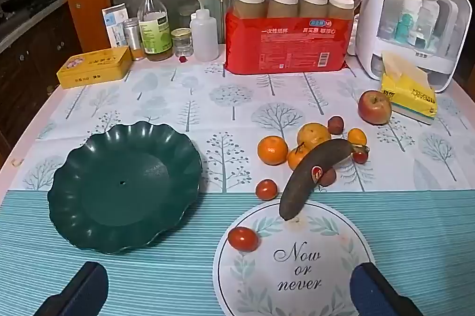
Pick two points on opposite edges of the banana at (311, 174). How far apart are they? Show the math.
Actual span ≈ 4.0 cm
Edges: (298, 163), (320, 183)
Apparent span = √((320 − 298)² + (183 − 163)²) = 30 px
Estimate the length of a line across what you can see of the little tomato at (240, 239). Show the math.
Actual span ≈ 3.9 cm
Edges: (227, 239), (259, 239)
Apparent span = 259 − 227 = 32 px
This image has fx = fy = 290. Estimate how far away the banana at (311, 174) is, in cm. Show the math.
Distance = focal length × actual span / apparent span = 290 × 4.0 / 30 = 38.7 cm
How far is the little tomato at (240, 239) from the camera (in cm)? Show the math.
Distance = focal length × actual span / apparent span = 290 × 3.9 / 32 = 35.3 cm
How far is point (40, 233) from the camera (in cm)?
37.0
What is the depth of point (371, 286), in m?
0.090
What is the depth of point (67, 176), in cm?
41.4
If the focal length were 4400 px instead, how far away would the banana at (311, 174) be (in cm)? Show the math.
Distance = focal length × actual span / apparent span = 4400 × 4.0 / 30 = 586.7 cm
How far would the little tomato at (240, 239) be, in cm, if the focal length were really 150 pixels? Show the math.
Distance = focal length × actual span / apparent span = 150 × 3.9 / 32 = 18.3 cm
